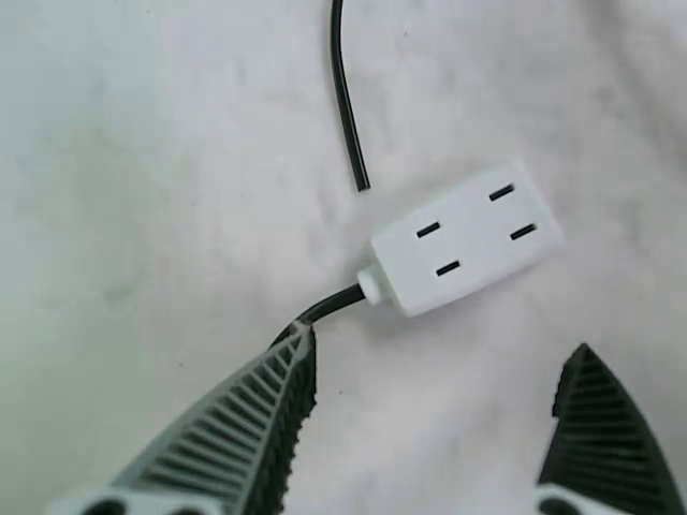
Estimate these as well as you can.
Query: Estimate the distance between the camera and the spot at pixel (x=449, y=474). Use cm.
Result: roughly 14.5 centimetres
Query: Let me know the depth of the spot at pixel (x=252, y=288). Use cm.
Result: roughly 16.0 centimetres
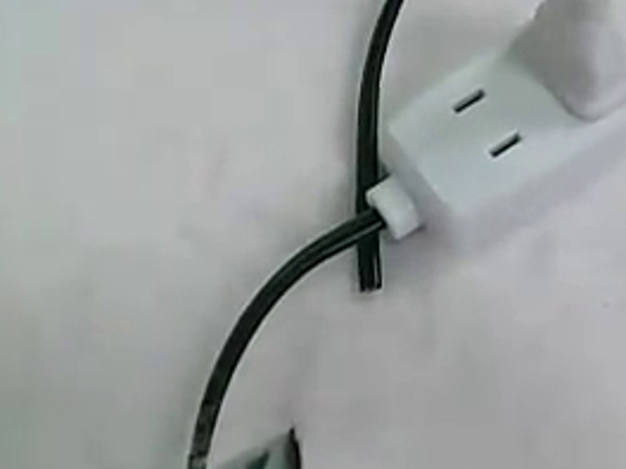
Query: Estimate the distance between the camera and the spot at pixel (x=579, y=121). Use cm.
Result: roughly 20.1 centimetres
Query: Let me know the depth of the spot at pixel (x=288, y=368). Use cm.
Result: roughly 21.0 centimetres
